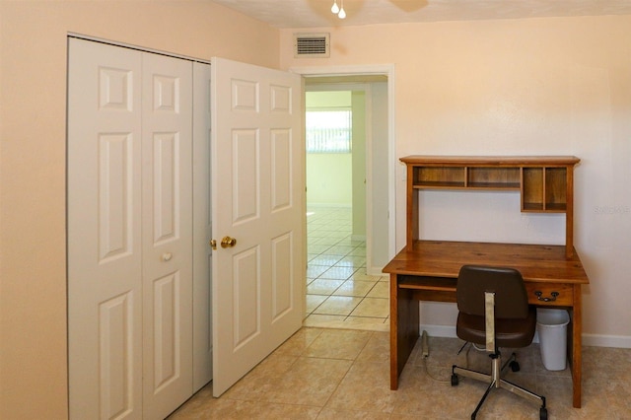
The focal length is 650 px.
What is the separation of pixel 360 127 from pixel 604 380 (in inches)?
176

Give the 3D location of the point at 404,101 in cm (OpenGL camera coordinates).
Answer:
(62, 76, -451)

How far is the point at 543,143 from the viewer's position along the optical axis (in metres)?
4.30

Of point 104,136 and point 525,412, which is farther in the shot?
point 525,412

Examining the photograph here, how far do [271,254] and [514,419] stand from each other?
1760 millimetres

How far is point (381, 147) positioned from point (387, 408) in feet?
10.9

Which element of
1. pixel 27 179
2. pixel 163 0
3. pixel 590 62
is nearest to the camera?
pixel 27 179

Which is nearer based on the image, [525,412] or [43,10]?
[43,10]

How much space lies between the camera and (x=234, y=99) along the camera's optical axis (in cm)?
364

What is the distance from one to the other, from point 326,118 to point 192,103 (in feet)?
30.0

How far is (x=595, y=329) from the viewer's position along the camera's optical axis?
14.4ft

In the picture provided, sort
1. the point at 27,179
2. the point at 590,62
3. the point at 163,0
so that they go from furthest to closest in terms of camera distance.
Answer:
the point at 590,62, the point at 163,0, the point at 27,179

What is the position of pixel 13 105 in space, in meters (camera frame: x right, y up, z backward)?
(-1.09, 0.38, -2.33)

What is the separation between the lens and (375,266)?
6.54 m

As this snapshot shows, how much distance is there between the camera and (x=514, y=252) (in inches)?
161

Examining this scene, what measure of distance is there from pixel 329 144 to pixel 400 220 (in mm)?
7858

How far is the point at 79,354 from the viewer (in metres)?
2.72

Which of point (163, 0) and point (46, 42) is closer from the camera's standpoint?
point (46, 42)

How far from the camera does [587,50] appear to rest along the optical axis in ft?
13.8

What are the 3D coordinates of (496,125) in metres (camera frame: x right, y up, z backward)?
(1.22, 0.57, -4.38)

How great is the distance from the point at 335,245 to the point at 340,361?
4344 mm

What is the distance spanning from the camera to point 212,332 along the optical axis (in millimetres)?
3666

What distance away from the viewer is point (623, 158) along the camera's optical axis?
13.8 ft
